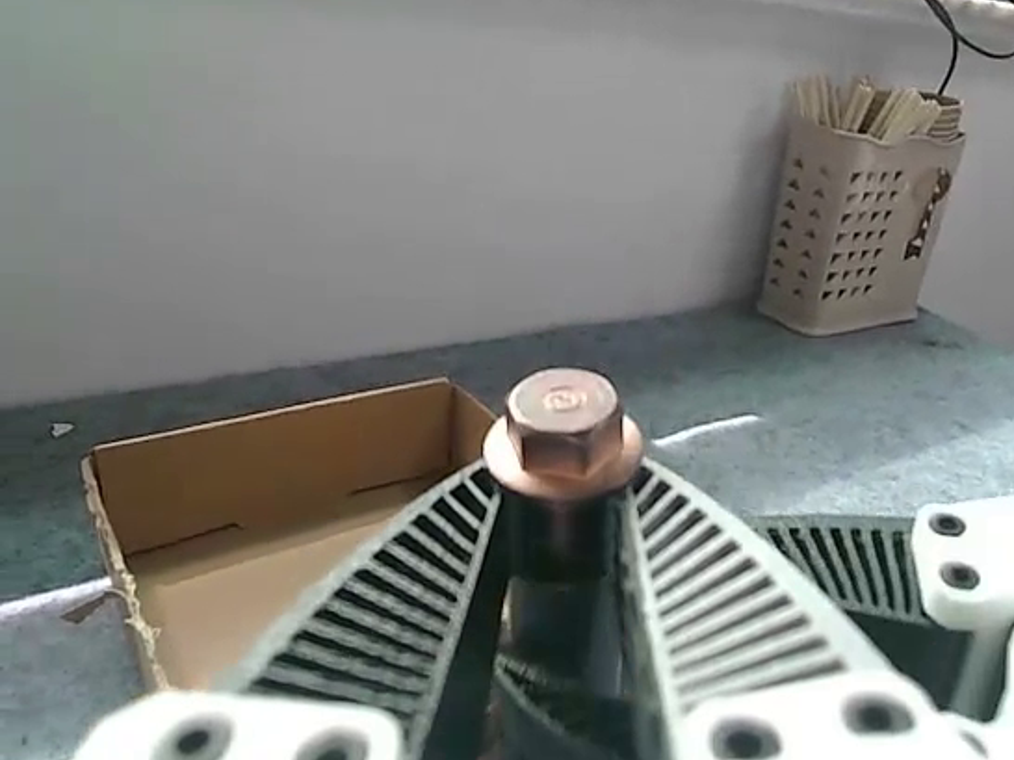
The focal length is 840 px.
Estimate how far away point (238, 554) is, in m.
0.342
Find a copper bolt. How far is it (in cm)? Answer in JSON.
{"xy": [563, 445], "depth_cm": 11.6}
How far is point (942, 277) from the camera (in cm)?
81.2
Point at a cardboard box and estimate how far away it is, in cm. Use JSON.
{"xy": [225, 517], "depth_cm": 35.1}
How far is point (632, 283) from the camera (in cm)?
62.6
